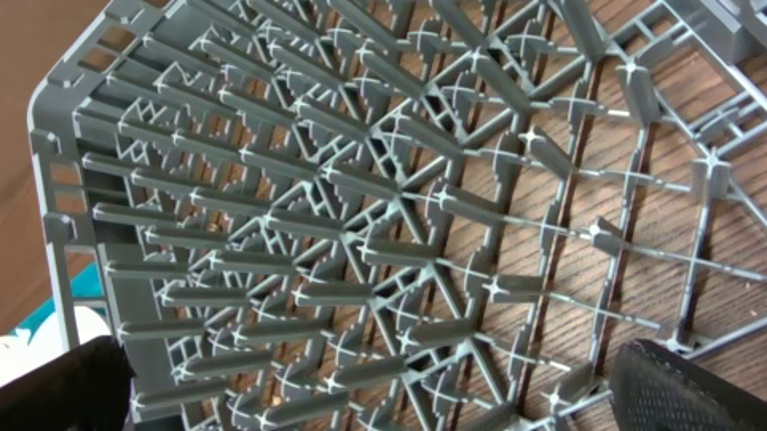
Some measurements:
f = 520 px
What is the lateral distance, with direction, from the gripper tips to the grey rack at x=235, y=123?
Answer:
Left by 124mm
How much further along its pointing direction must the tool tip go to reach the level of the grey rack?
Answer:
370mm
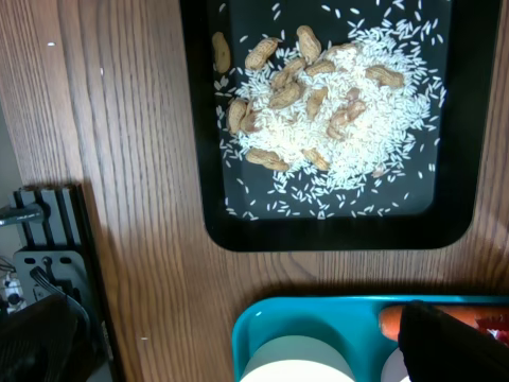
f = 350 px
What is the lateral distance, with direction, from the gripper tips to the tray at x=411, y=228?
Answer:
Right by 136mm
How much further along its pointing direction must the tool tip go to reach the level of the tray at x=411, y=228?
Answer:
156mm
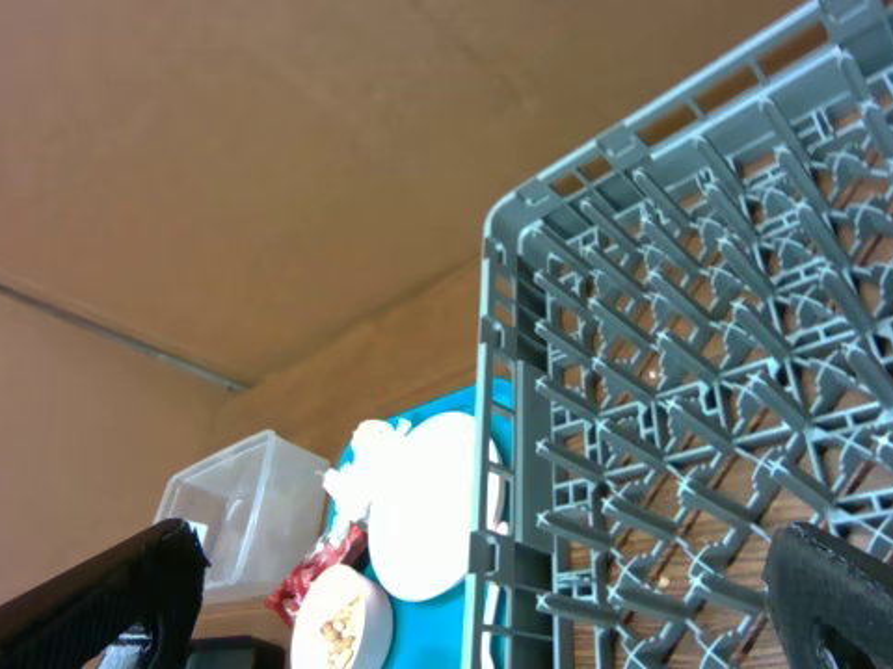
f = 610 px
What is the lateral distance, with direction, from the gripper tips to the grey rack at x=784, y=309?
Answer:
Right by 214mm
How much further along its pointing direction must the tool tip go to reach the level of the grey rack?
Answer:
332mm
